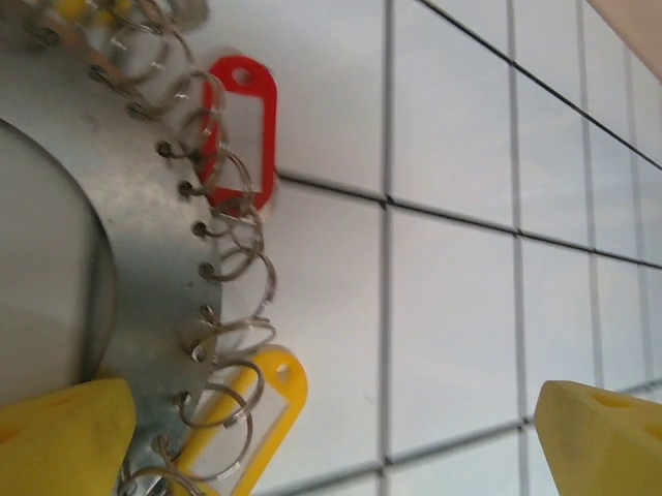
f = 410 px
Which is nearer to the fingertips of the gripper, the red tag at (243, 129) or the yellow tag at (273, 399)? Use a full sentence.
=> Relative to the fingertips, the closer of the red tag at (243, 129) and the yellow tag at (273, 399) is the yellow tag.
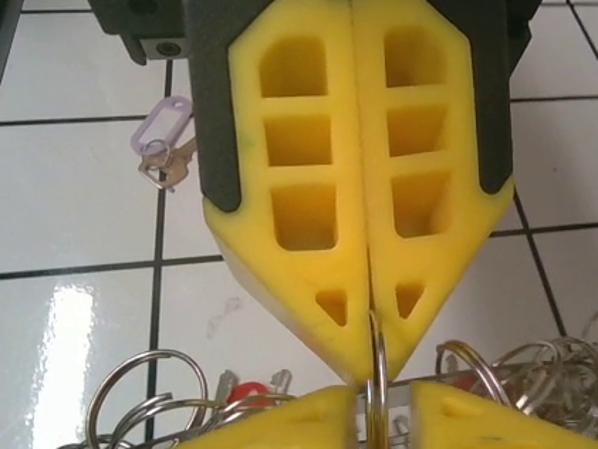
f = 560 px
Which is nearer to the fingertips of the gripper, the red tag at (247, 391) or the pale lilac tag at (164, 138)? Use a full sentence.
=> Relative to the fingertips, the closer of the red tag at (247, 391) and the pale lilac tag at (164, 138) is the red tag.
